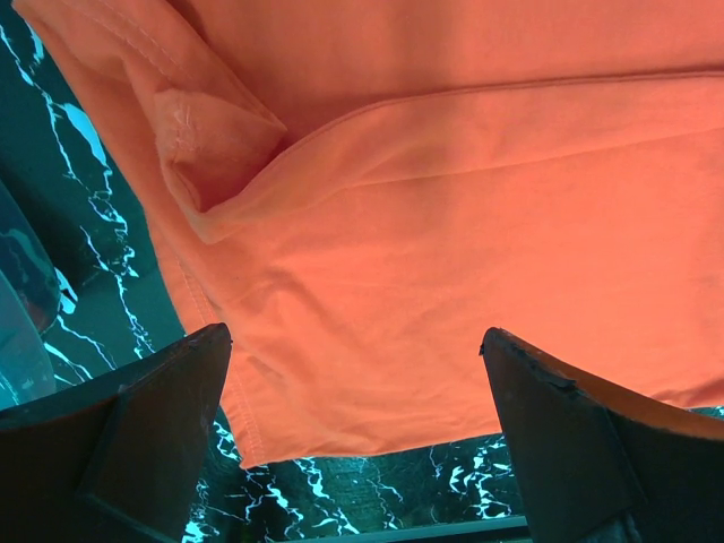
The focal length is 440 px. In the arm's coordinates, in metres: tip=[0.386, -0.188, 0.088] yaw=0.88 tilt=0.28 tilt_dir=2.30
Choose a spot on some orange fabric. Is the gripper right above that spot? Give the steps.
Orange fabric: pixel (370, 181)
Where the gripper would land: (353, 230)
Error right in the picture ≈ 0.007 m
Error up in the picture ≈ 0.026 m
Picture right, in the arm's axes = (cos(yaw), sin(yaw)) = (cos(0.88), sin(0.88)) = (0.637, 0.771)
Picture up, in the arm's axes = (-sin(yaw), cos(yaw)) = (-0.771, 0.637)
Move = error right · picture right + error up · picture up = 0.007 · (0.637, 0.771) + 0.026 · (-0.771, 0.637) = (-0.016, 0.022) m
New position = tip + move = (0.386, -0.188) + (-0.016, 0.022) = (0.370, -0.166) m
Length of the move = √((-0.016)² + 0.022²) = 0.027 m
Lined up (within 0.02 m)? 0.027 ≥ 0.02, so no
